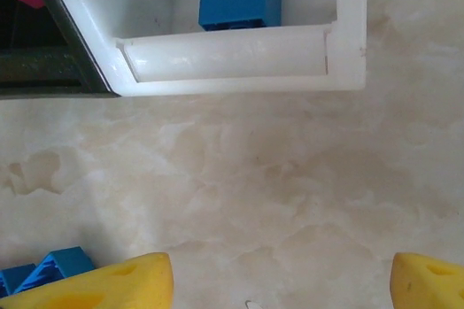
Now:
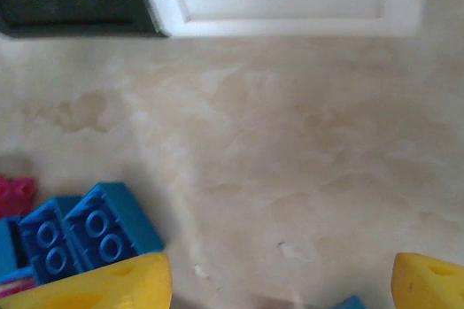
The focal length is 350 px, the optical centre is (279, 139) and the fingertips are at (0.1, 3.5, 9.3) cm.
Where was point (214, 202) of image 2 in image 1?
[177, 262]
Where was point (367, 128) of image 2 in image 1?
[326, 178]
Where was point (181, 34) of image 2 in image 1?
[134, 93]
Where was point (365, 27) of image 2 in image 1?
[314, 83]
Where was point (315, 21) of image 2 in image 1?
[266, 79]
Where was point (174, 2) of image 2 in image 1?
[123, 64]
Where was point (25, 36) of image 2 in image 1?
out of view
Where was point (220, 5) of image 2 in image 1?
[171, 66]
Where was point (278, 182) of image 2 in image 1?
[241, 237]
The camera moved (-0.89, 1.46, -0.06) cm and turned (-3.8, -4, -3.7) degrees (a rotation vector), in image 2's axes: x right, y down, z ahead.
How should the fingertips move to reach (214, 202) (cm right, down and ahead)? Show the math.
Same point in image 1: (177, 262)
Lens distortion: small
Without the rotation = (177, 262) rotated by (3.8, 4, 3.7) degrees = (198, 229)
Disparity in y = 229 - 202 = 27 px
Pixels from centre = 229 - 139 = 90 px
Depth = (focal length * move down - pixels from centre * move ahead) / disparity = (350 * 1.46 - 90 * (-0.06)) / 27 = (511 - (-5.4)) / 27 = 516.4 / 27 = 19.1 cm
Right of the camera = (x - centre x) * depth / focal length = (214 - 279) * 19.1 / 350 = -3.5 cm
Down from the camera = (y - centre y) * depth / focal length = (202 - 139) * 19.1 / 350 = 3.4 cm
Offset = (right, down, depth) - fingertips = (-3.5, 3.4, 19.1) - (0.1, 3.5, 9.3) = (-3.6, -0.1, 9.8) cm
Between the fingers? no
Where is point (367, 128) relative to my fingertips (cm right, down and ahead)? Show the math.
Same point in image 1: (326, 178)
Lens distortion: small
Without the rotation = (326, 178) rotated by (3.8, 4, 3.7) degrees = (349, 159)
Disparity in y = 159 - 128 = 31 px
Pixels from centre = 159 - 139 = 20 px
Depth = (focal length * move down - pixels from centre * move ahead) / disparity = (350 * 1.46 - 20 * (-0.06)) / 31 = (511 - (-1.2)) / 31 = 512.2 / 31 = 16.5 cm
Right of the camera = (x - centre x) * depth / focal length = (367 - 279) * 16.5 / 350 = 4.1 cm
Down from the camera = (y - centre y) * depth / focal length = (128 - 139) * 16.5 / 350 = -0.5 cm
Offset = (right, down, depth) - fingertips = (4.1, -0.5, 16.5) - (0.1, 3.5, 9.3) = (4.0, -4.0, 7.2) cm
Between the fingers? no
